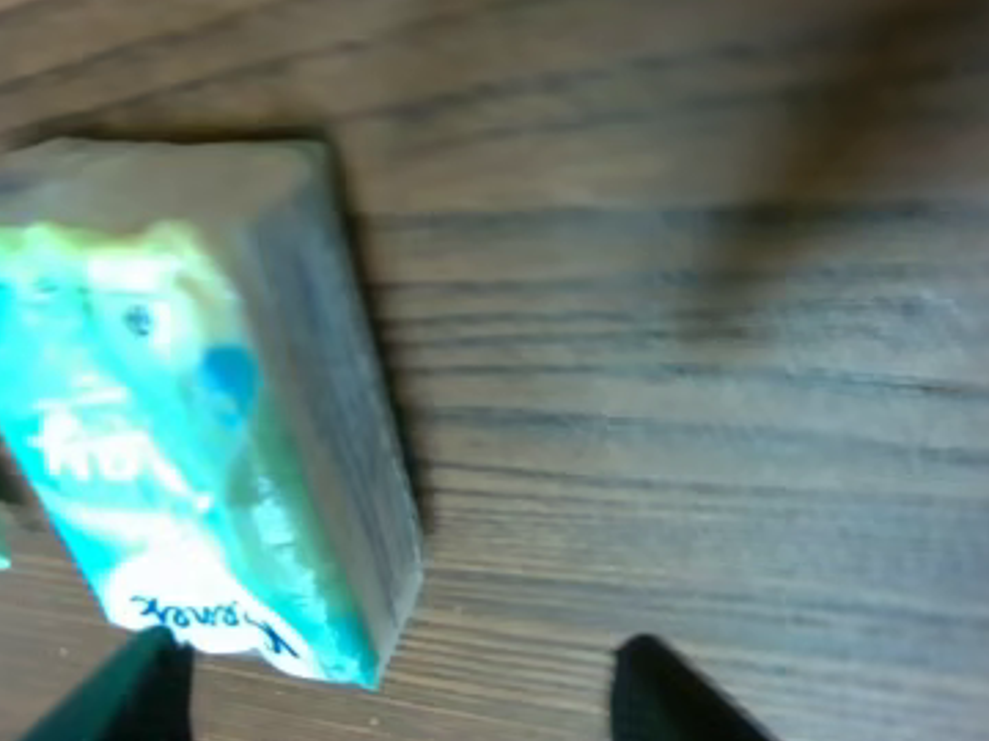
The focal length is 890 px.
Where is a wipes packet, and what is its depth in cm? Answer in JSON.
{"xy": [124, 273], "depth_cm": 9.1}
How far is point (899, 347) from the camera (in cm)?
9.8
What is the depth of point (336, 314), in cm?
11.1
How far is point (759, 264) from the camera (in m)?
0.098
